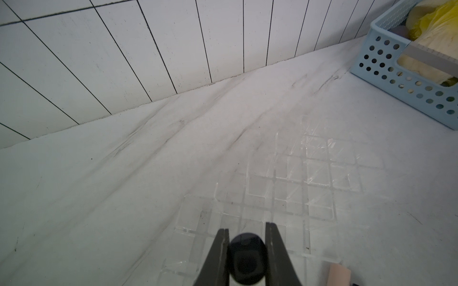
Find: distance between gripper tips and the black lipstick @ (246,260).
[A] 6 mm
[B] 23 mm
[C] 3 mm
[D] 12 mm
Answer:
B
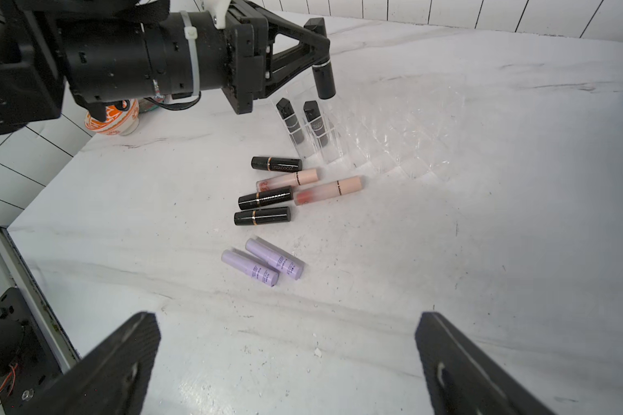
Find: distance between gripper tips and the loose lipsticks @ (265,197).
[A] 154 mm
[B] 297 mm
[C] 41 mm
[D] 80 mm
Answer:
B
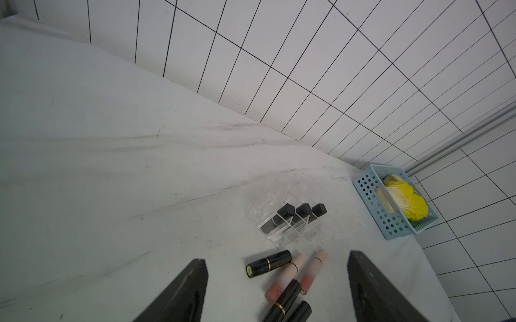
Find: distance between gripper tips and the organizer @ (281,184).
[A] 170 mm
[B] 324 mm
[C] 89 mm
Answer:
B
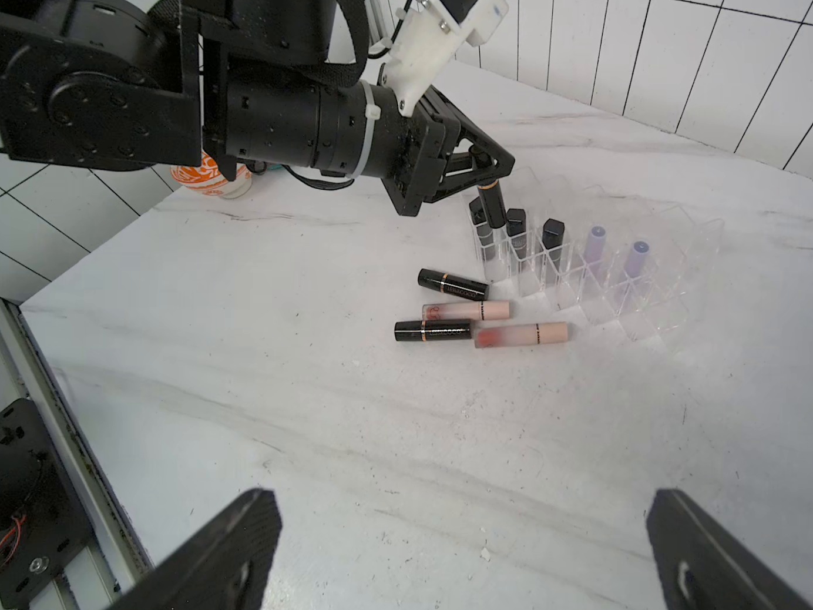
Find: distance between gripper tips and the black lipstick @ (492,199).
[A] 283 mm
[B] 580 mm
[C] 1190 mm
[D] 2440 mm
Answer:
A
